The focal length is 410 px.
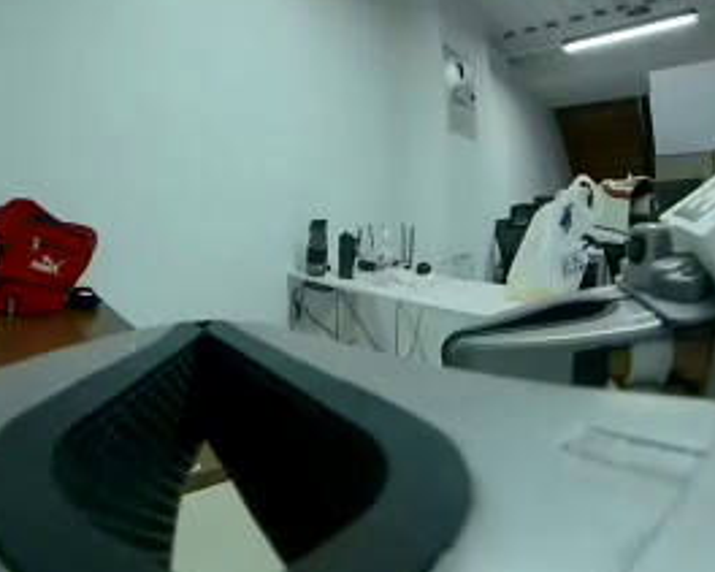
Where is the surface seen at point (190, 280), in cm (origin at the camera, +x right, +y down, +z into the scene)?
(-61.0, 0.4, 149.7)

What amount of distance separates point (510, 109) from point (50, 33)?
453.5cm

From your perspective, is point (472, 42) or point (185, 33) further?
point (472, 42)

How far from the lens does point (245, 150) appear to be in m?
1.589

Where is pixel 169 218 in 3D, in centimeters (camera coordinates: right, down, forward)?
(-66.1, -21.8, 136.7)

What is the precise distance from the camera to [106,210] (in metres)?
1.171

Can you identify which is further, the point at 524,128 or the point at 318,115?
the point at 524,128

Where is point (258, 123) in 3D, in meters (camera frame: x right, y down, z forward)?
(-0.391, -0.677, 1.623)

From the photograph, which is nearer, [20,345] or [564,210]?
[20,345]

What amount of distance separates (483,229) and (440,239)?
0.729 meters

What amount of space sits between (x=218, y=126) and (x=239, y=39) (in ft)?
1.371

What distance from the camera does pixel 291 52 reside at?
1718mm

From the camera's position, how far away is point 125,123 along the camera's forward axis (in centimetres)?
114.9

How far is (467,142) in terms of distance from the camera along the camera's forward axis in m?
2.872

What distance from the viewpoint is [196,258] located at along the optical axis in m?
1.496

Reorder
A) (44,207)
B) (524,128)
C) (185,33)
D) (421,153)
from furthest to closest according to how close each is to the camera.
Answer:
(524,128) → (421,153) → (185,33) → (44,207)

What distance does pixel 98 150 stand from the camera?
109.6 cm

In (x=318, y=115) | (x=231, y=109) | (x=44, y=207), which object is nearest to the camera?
(x=44, y=207)

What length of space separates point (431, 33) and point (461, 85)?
1.451 ft

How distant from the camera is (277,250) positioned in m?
1.835

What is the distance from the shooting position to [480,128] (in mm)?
3073

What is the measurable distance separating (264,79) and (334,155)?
1.866 feet

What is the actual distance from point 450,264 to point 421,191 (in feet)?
1.636
